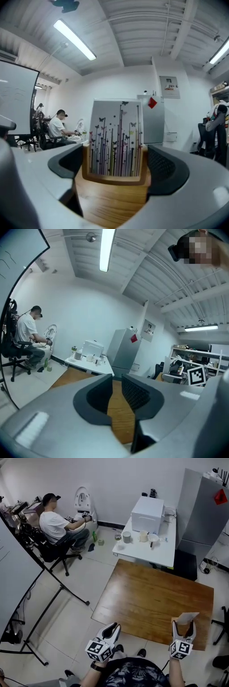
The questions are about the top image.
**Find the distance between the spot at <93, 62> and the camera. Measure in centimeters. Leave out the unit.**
199.6

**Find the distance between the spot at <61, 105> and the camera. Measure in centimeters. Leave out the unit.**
276.5

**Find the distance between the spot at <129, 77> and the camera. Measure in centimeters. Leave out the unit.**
187.8

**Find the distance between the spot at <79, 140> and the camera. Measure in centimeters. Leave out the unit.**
186.3

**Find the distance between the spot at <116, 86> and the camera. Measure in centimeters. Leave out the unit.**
198.9

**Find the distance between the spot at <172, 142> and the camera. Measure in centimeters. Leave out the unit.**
123.6

